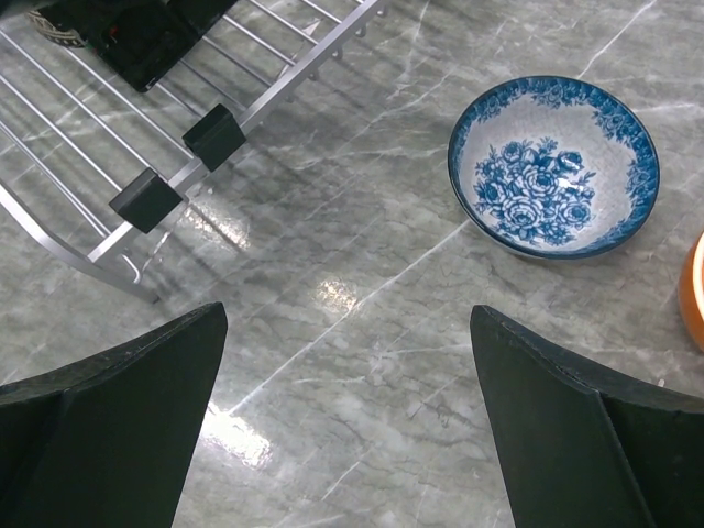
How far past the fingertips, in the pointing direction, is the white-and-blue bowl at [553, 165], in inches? About 6.2 inches.
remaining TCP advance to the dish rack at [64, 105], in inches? About 9.7 inches.
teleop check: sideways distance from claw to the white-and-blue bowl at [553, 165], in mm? 136 millimeters right.
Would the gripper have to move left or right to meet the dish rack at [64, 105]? Left.
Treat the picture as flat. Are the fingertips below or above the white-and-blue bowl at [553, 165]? Below.
